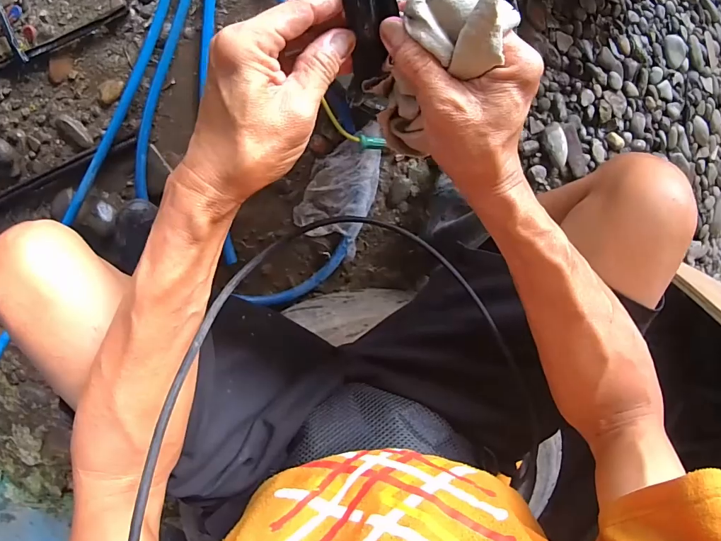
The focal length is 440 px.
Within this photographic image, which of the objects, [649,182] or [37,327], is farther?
[649,182]

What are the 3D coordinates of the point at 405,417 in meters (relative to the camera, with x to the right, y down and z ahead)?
(0.042, 0.128, 0.364)

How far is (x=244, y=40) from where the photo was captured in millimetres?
183

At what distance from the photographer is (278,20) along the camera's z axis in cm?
18.9

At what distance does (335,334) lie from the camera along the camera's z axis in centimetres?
55.4

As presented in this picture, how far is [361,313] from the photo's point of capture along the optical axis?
1.984ft

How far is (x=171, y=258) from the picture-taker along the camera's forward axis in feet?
0.721

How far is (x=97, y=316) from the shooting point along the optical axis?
0.846ft

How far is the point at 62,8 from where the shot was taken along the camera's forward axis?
1.623 ft

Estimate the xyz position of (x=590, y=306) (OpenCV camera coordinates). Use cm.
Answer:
(16.2, 2.8, 27.4)

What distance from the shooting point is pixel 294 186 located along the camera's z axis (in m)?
0.673

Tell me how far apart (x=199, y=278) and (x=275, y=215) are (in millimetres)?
452

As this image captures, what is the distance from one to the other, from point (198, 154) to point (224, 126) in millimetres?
24

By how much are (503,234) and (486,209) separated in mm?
22

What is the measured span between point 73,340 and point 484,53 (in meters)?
0.311

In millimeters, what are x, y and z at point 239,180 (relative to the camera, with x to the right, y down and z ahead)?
(-61, -46, 211)

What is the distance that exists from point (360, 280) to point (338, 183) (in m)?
0.171

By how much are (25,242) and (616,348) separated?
42.6 cm

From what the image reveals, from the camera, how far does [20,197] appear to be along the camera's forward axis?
565mm
